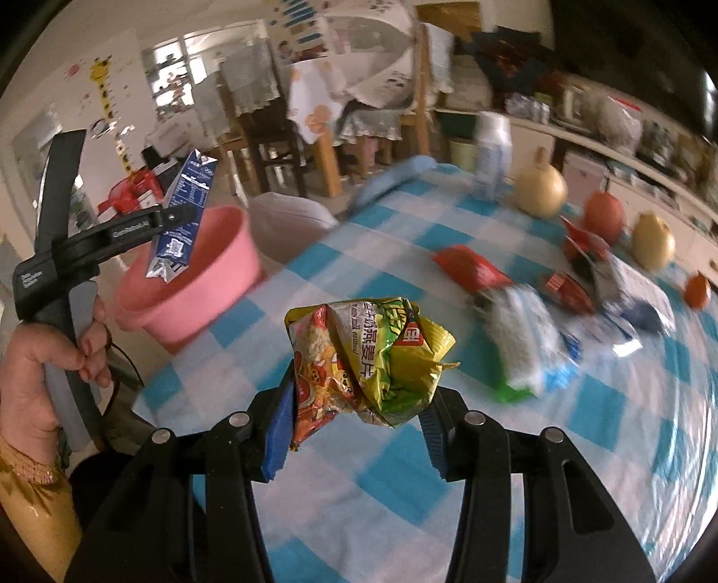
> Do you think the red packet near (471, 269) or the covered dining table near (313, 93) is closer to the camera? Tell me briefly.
The red packet, by the look of it.
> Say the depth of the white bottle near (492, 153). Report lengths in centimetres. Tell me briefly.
Roughly 30.9 centimetres from the viewpoint.
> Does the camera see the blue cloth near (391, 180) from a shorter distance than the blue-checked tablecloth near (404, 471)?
No.
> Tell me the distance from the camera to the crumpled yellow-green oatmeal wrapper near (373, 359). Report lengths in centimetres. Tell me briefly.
Somewhere near 9.1 centimetres.
